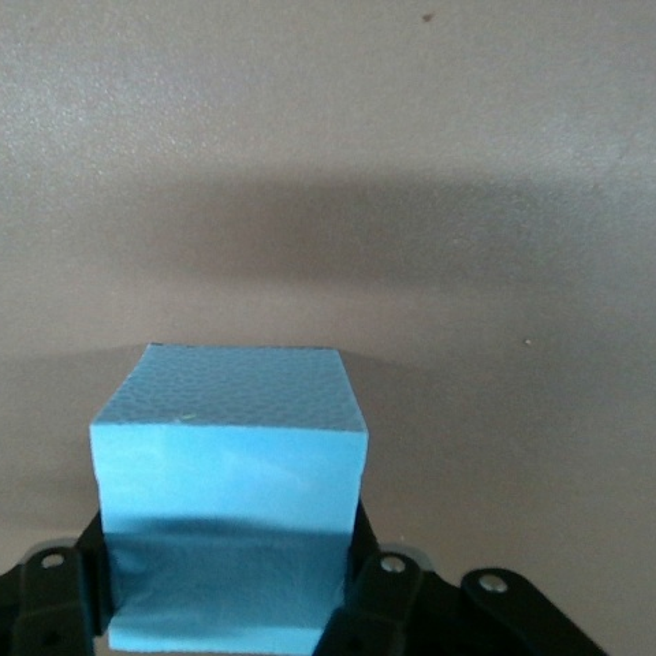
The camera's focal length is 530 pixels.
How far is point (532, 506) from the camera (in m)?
0.186
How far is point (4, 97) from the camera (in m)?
0.145
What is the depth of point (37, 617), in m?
0.089
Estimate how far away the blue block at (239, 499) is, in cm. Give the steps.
Physical span ≈ 5.9 cm
Opposite edges: (100, 497), (357, 501)
Span in pixels = √((357 − 100)² + (501 − 497)²) = 257 px
Depth = focal length × physical span / span in pixels = 530 × 5.9 / 257 = 12.2 cm
